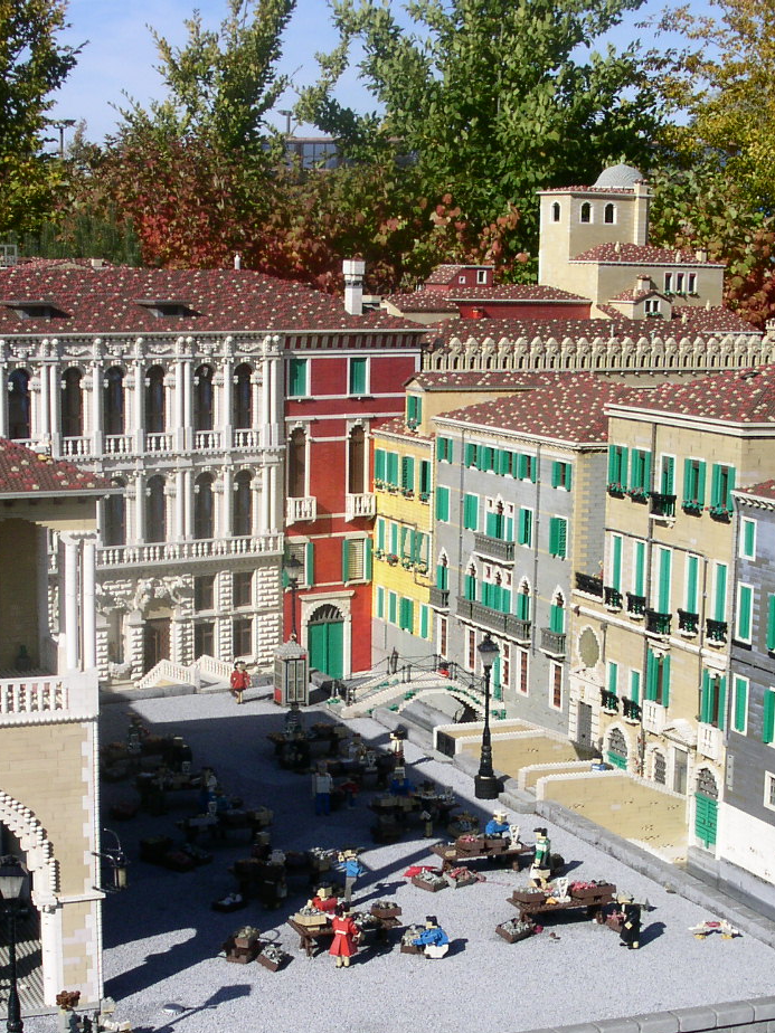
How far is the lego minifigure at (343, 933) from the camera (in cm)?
289.1
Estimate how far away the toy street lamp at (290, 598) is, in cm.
501.0
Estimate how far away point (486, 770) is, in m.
3.857
